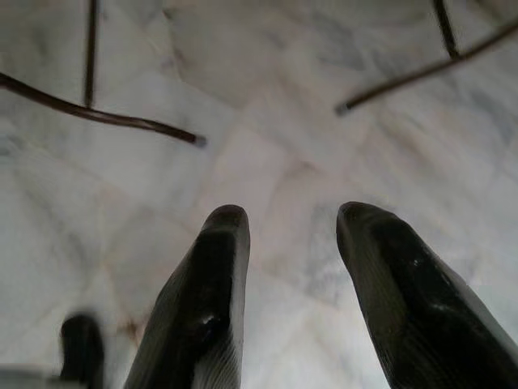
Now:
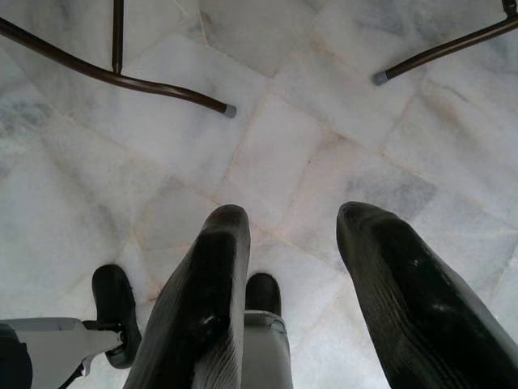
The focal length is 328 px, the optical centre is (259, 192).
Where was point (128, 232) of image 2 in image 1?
[98, 261]
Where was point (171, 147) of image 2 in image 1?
[143, 177]
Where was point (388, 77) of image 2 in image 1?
[349, 108]
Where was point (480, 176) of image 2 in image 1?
[439, 199]
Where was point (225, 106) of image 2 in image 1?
[195, 137]
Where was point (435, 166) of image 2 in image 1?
[396, 191]
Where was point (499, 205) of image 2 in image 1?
[458, 227]
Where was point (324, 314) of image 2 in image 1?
[294, 339]
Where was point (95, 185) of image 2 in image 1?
[66, 216]
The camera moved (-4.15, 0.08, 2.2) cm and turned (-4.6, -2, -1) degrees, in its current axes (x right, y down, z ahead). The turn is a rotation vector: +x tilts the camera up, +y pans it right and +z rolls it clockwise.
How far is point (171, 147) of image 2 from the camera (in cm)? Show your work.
Match in image 1: (143, 177)
Lens distortion: small
Without the rotation = (143, 177) rotated by (4.6, 2, 1) degrees = (155, 149)
Disparity in x = 155 − 171 = -16 px
Pixels from centre = 155 − 259 = -104 px
Depth = (focal length × move right − pixels from centre × move ahead) ÷ disparity = (328 × (-4.15) − (-104) × 2.2) ÷ (-16) = (-1361.2 − (-228.8)) ÷ (-16) = -1132.4 ÷ (-16) = 70.8 cm
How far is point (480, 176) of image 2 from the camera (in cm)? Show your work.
Match in image 1: (439, 199)
Lens distortion: small
Without the rotation = (439, 199) rotated by (4.6, 2, 1) degrees = (454, 176)
Disparity in x = 454 − 480 = -26 px
Pixels from centre = 454 − 259 = 195 px
Depth = (focal length × move right − pixels from centre × move ahead) ÷ disparity = (328 × (-4.15) − 195 × 2.2) ÷ (-26) = (-1361.2 − 429) ÷ (-26) = -1790.2 ÷ (-26) = 68.9 cm
